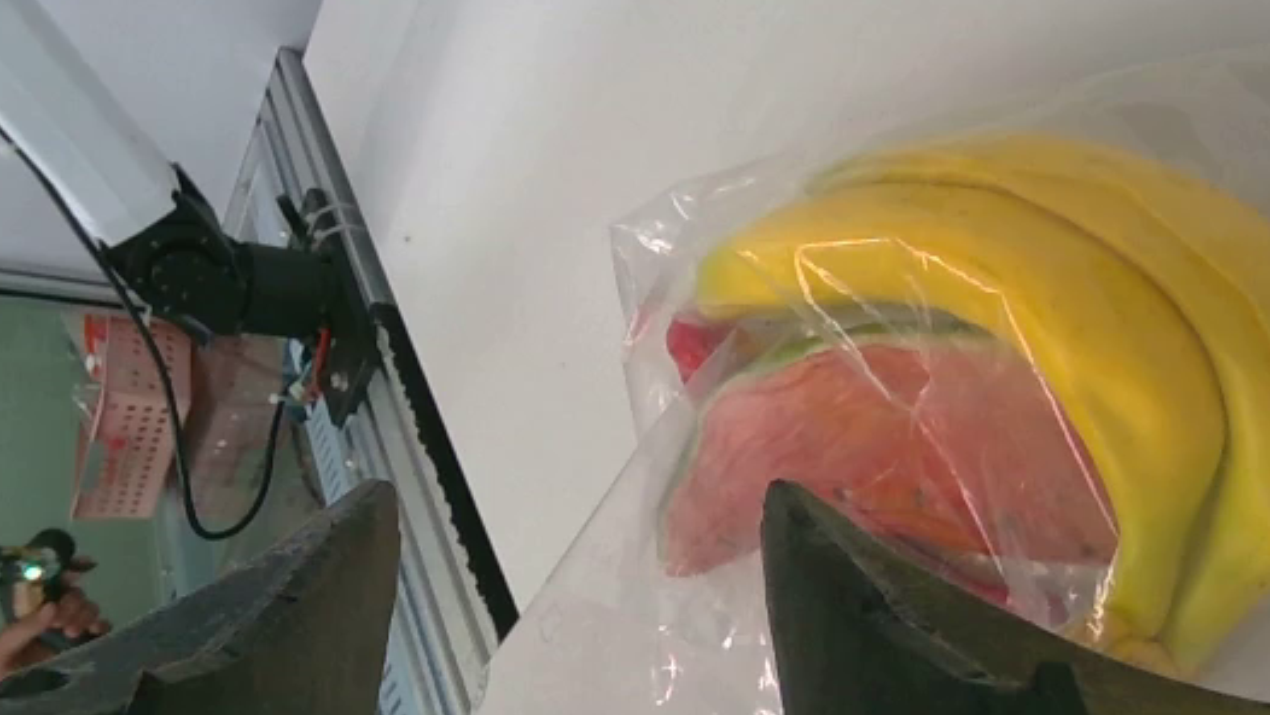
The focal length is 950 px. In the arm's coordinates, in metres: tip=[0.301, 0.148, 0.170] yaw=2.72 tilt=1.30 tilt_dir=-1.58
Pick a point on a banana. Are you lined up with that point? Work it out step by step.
Banana: pixel (971, 252)
Where the gripper would land if lowered vertically: (952, 516)
Error right in the picture ~ 0.018 m
Error up in the picture ~ 0.052 m
Picture right, in the arm's axes = (cos(yaw), sin(yaw)) = (cos(2.72), sin(2.72)) = (-0.912, 0.409)
Picture up, in the arm's axes = (-sin(yaw), cos(yaw)) = (-0.409, -0.912)
Move = error right * picture right + error up * picture up = 0.018 * (-0.912, 0.409) + 0.052 * (-0.409, -0.912) = (-0.038, -0.040) m
New position = tip + move = (0.301, 0.148) + (-0.038, -0.040) = (0.263, 0.108) m
Length of the move = sqrt((-0.038)**2 + (-0.040)**2) = 0.055 m
Lined up (within 0.02 m)? 0.055 >= 0.02, so no
